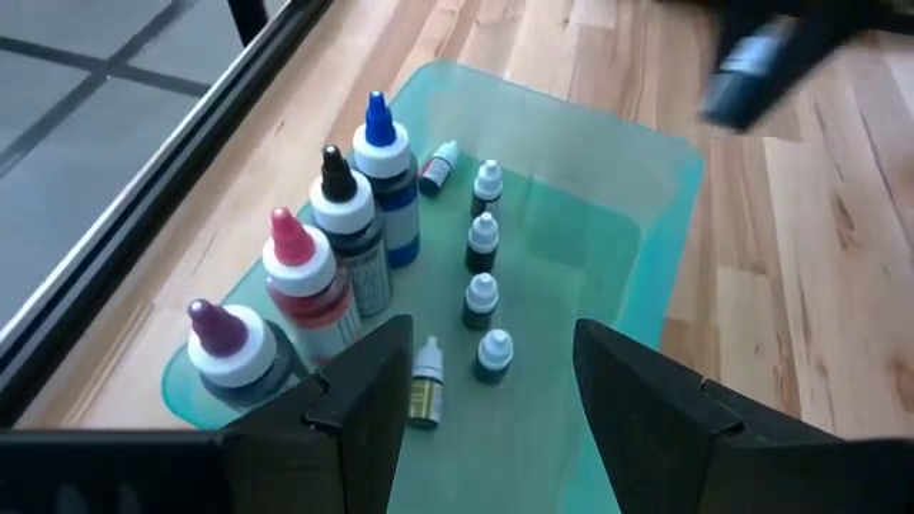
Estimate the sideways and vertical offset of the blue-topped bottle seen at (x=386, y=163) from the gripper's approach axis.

left 4.6 cm, up 2.4 cm

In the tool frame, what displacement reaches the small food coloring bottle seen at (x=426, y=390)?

left 2.8 cm, down 9.0 cm, forward 10.8 cm

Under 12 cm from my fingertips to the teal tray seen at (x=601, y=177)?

no

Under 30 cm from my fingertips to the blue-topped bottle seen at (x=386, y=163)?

yes

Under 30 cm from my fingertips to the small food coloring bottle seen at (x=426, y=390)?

yes

